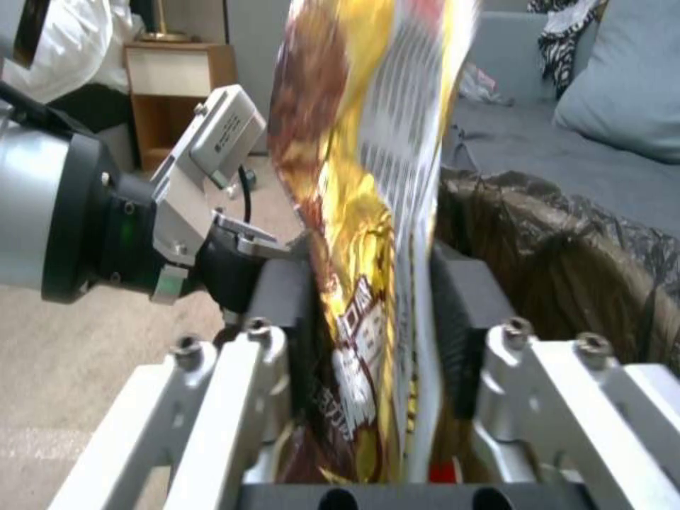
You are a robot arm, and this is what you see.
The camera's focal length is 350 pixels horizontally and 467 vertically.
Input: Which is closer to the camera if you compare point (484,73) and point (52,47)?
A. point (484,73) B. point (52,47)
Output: B
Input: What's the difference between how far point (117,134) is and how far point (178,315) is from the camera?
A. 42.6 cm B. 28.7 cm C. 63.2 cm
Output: C
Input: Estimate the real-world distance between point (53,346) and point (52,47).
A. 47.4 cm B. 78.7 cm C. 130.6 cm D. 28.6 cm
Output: B
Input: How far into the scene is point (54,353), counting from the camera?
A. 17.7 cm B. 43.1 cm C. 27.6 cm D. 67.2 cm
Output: D
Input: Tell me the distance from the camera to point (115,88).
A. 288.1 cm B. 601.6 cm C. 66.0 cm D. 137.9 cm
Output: D
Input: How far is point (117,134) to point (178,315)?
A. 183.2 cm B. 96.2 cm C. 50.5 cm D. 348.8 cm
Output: B
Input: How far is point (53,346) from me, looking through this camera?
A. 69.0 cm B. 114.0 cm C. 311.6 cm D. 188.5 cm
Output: A
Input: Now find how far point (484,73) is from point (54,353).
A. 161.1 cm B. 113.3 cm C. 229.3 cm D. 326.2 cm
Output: A
